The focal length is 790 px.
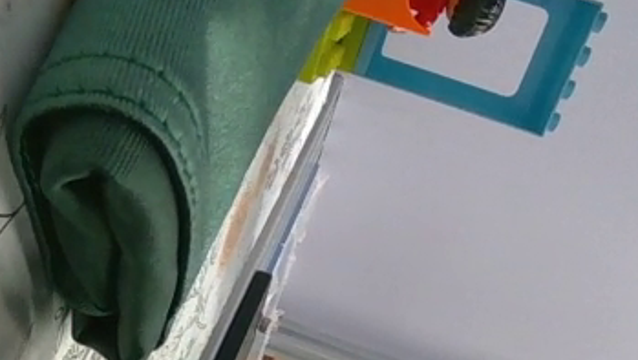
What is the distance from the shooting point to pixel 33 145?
0.098m

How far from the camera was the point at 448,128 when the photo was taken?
647mm

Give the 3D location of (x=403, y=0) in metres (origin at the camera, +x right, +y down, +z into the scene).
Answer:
(0.032, -0.069, 0.323)

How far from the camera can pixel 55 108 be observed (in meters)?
0.092

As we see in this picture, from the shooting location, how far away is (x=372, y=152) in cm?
67.4

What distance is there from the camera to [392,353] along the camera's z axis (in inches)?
31.09

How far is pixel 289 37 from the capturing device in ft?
0.376

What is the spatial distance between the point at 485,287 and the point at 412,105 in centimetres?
19.6

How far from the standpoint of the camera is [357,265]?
0.744 metres

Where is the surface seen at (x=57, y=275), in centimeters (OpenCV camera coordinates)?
(-4.3, 1.5, 12.4)

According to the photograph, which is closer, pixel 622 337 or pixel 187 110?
pixel 187 110

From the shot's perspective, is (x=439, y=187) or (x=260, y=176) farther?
(x=439, y=187)

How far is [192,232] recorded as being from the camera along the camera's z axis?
109mm

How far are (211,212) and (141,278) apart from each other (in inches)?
0.56

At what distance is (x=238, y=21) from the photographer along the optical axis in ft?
0.336

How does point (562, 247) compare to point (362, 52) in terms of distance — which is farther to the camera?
point (562, 247)

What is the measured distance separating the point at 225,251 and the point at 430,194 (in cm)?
38.8

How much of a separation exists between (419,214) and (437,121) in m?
0.093

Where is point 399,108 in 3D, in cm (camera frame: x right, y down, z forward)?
(6.1, -5.5, 64.5)

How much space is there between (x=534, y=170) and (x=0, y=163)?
594 mm

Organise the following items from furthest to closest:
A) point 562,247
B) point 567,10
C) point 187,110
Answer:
point 562,247, point 567,10, point 187,110

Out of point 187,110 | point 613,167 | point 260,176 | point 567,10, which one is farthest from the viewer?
point 613,167
